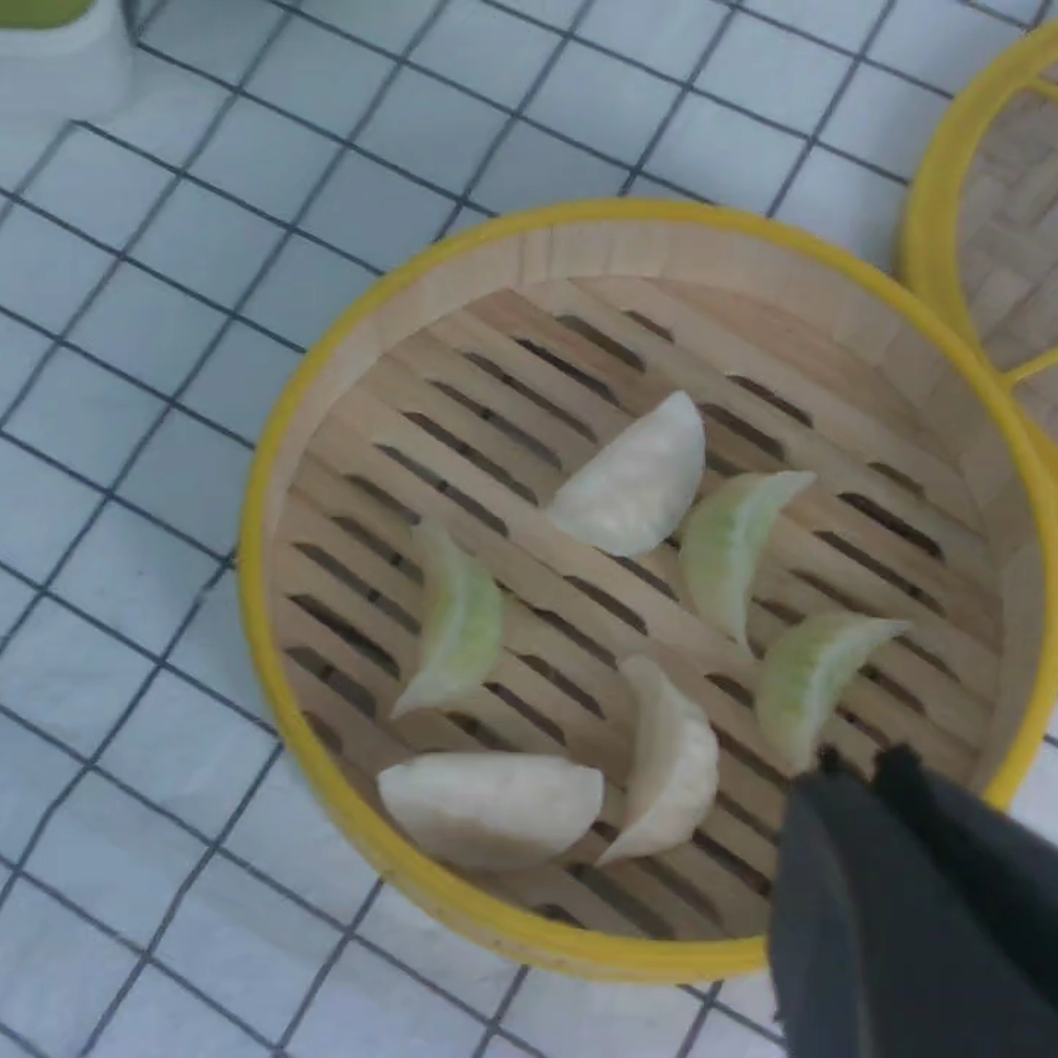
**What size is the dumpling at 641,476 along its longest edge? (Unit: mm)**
Estimated 50 mm.

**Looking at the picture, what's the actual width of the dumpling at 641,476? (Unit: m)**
Somewhere near 0.032 m.

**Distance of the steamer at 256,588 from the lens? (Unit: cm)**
Estimated at 36.9 cm.

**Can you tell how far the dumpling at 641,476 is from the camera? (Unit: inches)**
Close to 16.0 in.

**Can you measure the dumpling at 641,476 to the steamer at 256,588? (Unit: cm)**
12.5 cm or so.

